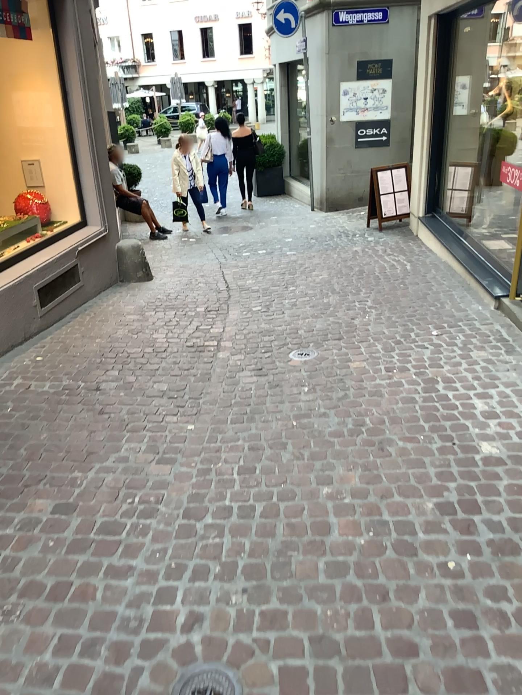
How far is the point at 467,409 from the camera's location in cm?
313

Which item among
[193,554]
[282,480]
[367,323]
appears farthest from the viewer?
[367,323]

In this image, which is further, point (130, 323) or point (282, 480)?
point (130, 323)

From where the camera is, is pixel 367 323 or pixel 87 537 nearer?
pixel 87 537

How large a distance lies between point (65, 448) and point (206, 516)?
0.98 metres

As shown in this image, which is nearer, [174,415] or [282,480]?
[282,480]

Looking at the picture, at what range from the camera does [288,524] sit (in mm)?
2344

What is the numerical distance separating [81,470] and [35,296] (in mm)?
2257

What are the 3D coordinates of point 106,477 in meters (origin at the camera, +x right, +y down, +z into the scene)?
(-0.73, 0.65, 2.73)

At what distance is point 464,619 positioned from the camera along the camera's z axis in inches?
72.9

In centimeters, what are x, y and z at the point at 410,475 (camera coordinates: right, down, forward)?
(68, 61, 260)

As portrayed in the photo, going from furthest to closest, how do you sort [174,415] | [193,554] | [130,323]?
[130,323] → [174,415] → [193,554]

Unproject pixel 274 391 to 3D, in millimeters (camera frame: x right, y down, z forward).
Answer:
(91, 314, 3549)

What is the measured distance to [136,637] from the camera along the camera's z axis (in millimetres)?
1859

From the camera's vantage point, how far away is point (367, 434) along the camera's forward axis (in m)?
2.97

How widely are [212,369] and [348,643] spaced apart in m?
2.34

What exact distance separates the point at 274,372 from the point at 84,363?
135 cm

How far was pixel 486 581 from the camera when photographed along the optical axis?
6.53 ft

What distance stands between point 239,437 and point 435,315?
89.4 inches

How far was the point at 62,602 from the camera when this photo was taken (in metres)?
2.01

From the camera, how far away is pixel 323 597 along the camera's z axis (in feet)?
6.44

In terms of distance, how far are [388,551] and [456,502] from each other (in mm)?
427

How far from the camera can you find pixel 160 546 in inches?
89.5
